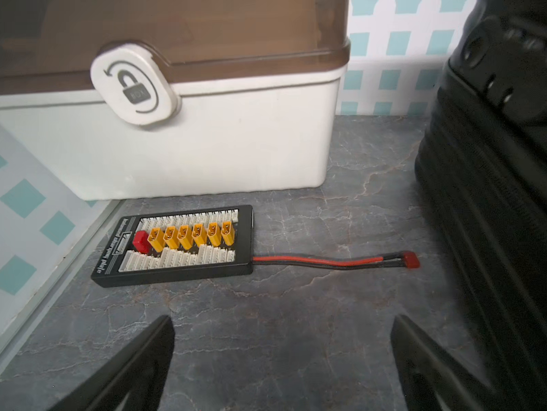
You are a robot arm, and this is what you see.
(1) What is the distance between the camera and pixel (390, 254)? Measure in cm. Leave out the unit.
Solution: 21.1
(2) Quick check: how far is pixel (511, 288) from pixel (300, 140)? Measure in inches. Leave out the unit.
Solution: 7.1
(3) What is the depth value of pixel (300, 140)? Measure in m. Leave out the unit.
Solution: 0.217
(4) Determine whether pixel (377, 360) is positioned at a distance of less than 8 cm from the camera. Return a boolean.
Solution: False
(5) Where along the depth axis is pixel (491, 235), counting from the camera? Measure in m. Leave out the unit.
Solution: 0.152
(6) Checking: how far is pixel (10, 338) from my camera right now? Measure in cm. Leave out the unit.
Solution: 19.3
